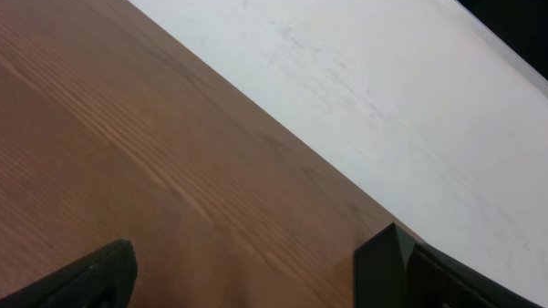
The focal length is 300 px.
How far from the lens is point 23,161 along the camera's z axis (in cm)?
24.0

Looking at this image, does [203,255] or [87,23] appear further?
[87,23]

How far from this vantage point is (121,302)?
0.09 metres

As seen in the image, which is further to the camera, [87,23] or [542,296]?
[542,296]

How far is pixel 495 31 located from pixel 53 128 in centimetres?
69.2

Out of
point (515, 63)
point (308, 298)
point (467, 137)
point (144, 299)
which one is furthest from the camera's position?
point (467, 137)

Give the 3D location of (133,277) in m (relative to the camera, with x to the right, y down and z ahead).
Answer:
(-0.046, 0.041, 0.097)

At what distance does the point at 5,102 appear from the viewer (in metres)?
0.27

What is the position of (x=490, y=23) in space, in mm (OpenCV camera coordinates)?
(388, -235, 531)

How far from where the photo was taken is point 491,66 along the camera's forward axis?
54.6 cm

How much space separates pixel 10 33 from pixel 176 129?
0.21 m

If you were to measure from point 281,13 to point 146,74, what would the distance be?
296 millimetres

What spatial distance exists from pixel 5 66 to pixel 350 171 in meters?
0.60

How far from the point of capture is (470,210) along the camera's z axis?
0.65m

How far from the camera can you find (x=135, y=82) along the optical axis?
1.360 feet

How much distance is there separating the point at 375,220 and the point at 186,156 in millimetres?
402

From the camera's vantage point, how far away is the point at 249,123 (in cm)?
54.8

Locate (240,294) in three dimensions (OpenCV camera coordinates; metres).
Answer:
(-0.032, 0.134, 0.281)

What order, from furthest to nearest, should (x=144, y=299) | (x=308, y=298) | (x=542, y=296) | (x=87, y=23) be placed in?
(x=542, y=296), (x=87, y=23), (x=308, y=298), (x=144, y=299)

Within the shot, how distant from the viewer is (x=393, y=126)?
62.0 centimetres

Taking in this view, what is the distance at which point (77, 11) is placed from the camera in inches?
17.79

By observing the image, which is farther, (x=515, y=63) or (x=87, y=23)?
(x=515, y=63)

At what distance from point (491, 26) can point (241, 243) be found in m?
0.58
